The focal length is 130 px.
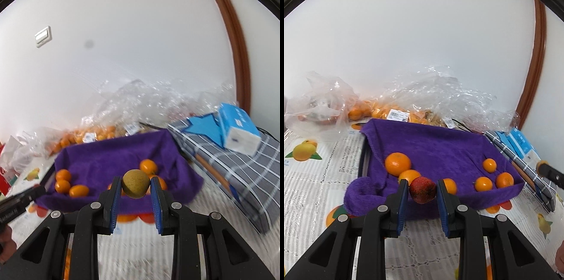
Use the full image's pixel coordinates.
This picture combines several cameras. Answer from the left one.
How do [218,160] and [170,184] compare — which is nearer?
[218,160]

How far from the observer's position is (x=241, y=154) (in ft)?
0.754

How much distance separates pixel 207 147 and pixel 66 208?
0.300 metres

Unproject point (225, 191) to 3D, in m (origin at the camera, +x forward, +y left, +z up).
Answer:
(0.179, -0.147, -0.085)

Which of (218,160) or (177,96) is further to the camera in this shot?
(177,96)

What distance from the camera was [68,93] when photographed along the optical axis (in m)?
0.473

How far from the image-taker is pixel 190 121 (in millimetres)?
342

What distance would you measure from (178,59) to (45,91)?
22.62 inches

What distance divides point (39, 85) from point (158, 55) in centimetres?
53.4

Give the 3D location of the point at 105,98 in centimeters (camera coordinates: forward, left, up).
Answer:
(48.0, 13.0, 15.8)

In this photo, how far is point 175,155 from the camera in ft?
0.827

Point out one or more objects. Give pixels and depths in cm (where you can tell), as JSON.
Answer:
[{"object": "round greenish-brown fruit", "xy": [135, 183], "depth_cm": 10.8}, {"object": "grey checked cloth", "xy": [262, 172]}, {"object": "blue tissue pack", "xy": [238, 129], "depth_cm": 21.3}, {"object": "wall switch", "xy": [43, 37]}]

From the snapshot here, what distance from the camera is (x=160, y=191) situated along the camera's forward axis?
8.8 cm

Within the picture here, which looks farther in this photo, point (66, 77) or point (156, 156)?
point (66, 77)

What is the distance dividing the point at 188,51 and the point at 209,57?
91 millimetres

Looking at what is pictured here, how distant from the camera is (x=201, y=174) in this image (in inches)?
9.48

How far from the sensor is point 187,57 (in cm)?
41.5

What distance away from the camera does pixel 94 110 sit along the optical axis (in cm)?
49.5
